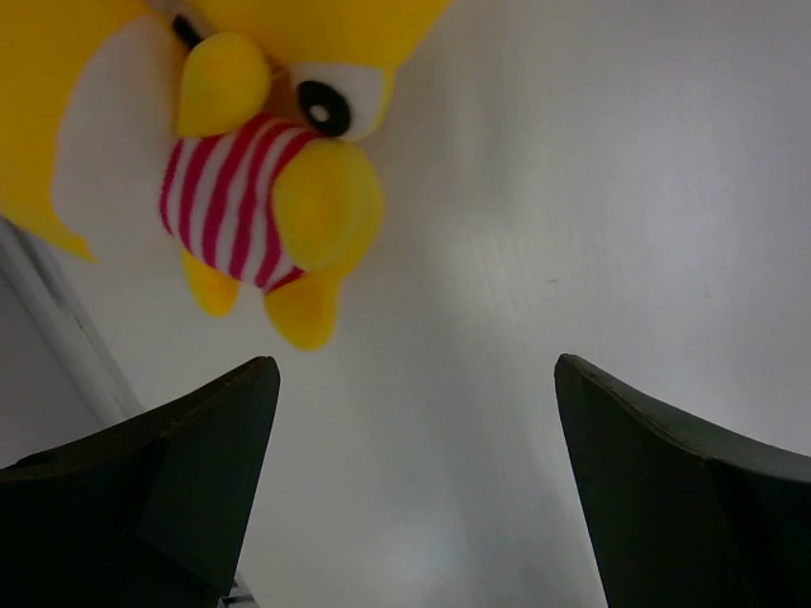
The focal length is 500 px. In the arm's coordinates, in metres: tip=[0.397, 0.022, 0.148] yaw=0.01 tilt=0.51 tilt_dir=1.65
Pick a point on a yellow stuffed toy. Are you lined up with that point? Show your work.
Yellow stuffed toy: pixel (271, 202)
Where the gripper would land: (427, 257)
Offset right in the image: about -0.055 m
Offset up in the image: about 0.043 m
Image right, in the arm's axes = (cos(yaw), sin(yaw)) = (cos(0.01), sin(0.01)) = (1.000, 0.010)
Image up, in the arm's axes = (-sin(yaw), cos(yaw)) = (-0.010, 1.000)
Move = offset right * image right + offset up * image up = -0.055 * (1.000, 0.010) + 0.043 * (-0.010, 1.000) = (-0.055, 0.042) m
Goal = tip + move = (0.397, 0.022) + (-0.055, 0.042) = (0.342, 0.064) m
Length of the move = sqrt((-0.055)^2 + 0.042^2) = 0.069 m
Lined up (within 0.02 m)? 0.069 >= 0.02, so no
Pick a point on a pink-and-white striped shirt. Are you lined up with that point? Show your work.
Pink-and-white striped shirt: pixel (221, 176)
Where the gripper would land: (427, 257)
Offset right in the image: about -0.074 m
Offset up in the image: about 0.051 m
Image right, in the arm's axes = (cos(yaw), sin(yaw)) = (cos(0.01), sin(0.01)) = (1.000, 0.010)
Image up, in the arm's axes = (-sin(yaw), cos(yaw)) = (-0.010, 1.000)
Move = offset right * image right + offset up * image up = -0.074 * (1.000, 0.010) + 0.051 * (-0.010, 1.000) = (-0.075, 0.050) m
Goal = tip + move = (0.397, 0.022) + (-0.075, 0.050) = (0.322, 0.072) m
Length of the move = sqrt((-0.075)^2 + 0.050^2) = 0.090 m
Lined up (within 0.02 m)? 0.090 >= 0.02, so no
